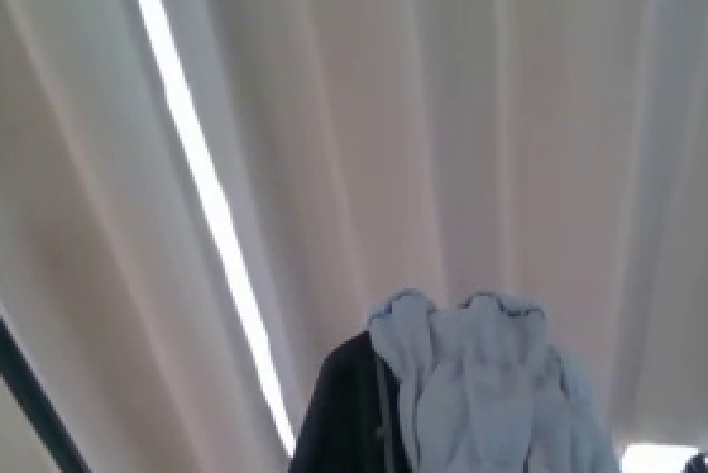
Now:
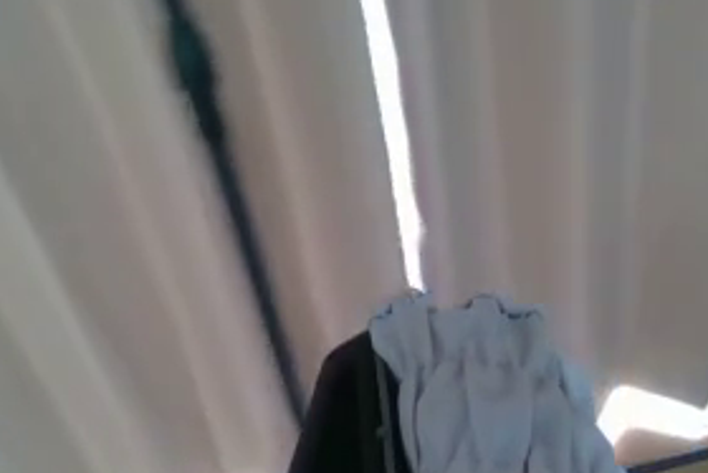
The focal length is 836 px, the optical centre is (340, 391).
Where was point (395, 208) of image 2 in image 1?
[240, 322]
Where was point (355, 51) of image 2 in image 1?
[164, 159]
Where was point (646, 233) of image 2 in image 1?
hidden
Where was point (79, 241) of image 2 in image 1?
out of view
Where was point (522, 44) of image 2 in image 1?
[361, 149]
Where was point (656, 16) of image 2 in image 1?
[512, 123]
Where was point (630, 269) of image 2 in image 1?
hidden
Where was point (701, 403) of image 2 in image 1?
out of view
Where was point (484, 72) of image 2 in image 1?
[323, 176]
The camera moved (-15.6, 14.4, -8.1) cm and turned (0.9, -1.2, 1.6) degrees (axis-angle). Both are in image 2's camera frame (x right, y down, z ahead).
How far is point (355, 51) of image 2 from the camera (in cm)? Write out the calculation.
In image 1: (164, 159)
Lens distortion: small
Corrected for the turn = (164, 159) rotated by (-0.9, 1.2, -1.6) degrees = (177, 179)
Disparity in x = 177 - 355 = -178 px
Pixels from centre = 177 - 340 = -163 px
Depth = (focal length * move right - pixels from centre * move ahead) / disparity = (836 * (-15.6) - (-163) * (-8.1)) / (-178) = (-13041.6 - 1320.3) / (-178) = -14361.9 / (-178) = 80.7 cm
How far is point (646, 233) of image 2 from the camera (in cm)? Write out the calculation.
In image 1: hidden, so can't triangulate
Depth by eye ~ 105.6 cm
